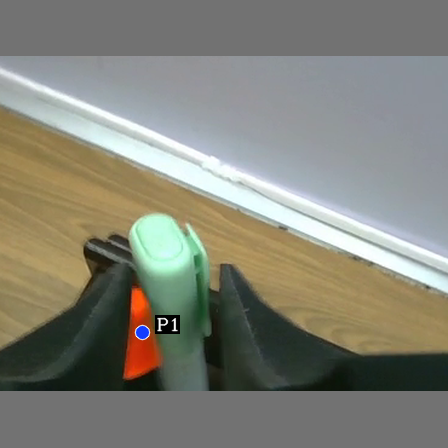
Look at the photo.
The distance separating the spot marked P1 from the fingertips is 20 millimetres.
